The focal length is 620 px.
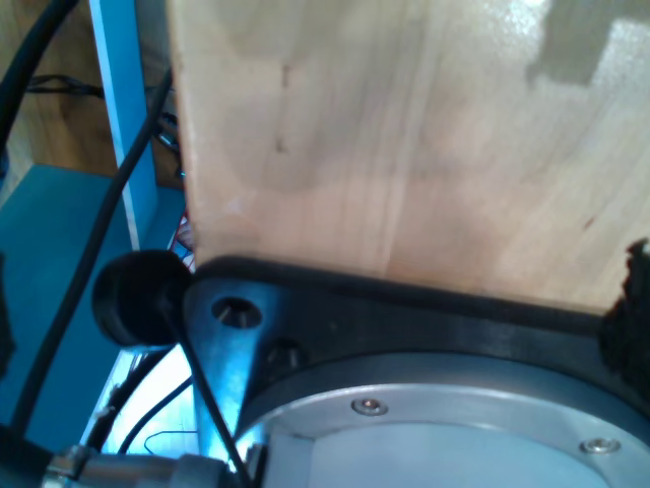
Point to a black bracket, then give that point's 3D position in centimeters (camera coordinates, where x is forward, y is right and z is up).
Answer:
(407, 315), at (13.7, 1.9, -1.5)

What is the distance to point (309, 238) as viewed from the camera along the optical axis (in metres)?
0.131

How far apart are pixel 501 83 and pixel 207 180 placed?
0.058 meters

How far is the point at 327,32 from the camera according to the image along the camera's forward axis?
98 mm

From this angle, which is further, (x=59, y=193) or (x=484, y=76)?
(x=59, y=193)

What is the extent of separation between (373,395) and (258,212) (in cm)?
5.1

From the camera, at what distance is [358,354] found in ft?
0.490

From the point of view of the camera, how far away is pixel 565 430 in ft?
0.466

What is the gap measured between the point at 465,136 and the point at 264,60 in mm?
37

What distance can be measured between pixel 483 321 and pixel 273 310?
0.047 meters

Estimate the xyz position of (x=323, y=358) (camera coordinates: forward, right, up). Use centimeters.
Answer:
(15.3, 0.0, -2.7)

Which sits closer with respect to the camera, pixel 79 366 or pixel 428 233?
pixel 428 233

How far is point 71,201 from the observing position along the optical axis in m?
1.177

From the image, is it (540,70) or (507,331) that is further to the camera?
(507,331)

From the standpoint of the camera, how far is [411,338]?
5.59 inches

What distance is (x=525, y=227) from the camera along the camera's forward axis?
12.1cm

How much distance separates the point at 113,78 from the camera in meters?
0.909

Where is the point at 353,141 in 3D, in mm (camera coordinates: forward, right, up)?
(112, 6, 19)
